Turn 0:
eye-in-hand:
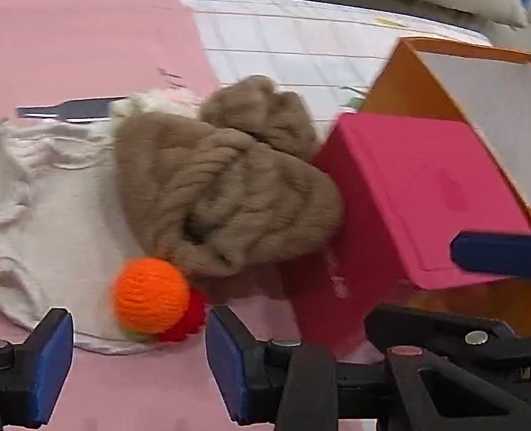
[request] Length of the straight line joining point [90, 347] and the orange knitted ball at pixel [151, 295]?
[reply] 5.4 cm.
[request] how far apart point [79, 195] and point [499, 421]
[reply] 29.1 cm.
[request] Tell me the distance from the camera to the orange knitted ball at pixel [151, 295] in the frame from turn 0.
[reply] 28.7 cm.
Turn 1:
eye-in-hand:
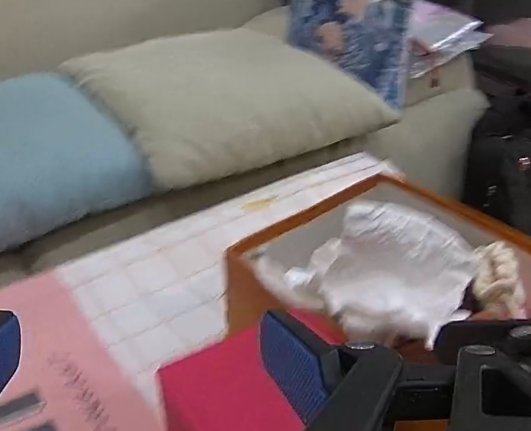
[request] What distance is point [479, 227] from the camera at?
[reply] 49.8 cm.
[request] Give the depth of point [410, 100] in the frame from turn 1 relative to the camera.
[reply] 106.2 cm.
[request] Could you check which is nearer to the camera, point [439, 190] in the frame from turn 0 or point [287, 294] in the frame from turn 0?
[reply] Point [439, 190] in the frame from turn 0.
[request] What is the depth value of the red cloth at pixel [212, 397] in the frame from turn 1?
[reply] 32.4 cm.
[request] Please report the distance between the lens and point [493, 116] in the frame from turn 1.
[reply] 111.8 cm.
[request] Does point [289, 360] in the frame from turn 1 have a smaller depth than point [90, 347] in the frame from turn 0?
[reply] Yes.
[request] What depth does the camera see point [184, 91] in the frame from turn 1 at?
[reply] 80.3 cm.
